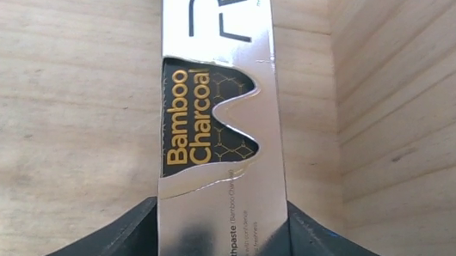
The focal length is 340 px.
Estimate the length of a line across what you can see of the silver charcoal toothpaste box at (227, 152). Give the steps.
Actual span: about 4.3 cm
Endpoints: (163, 152), (281, 152)
Span in pixels = 281 - 163 = 118 px
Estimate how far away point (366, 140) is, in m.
0.15
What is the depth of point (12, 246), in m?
0.14
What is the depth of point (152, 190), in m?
0.15
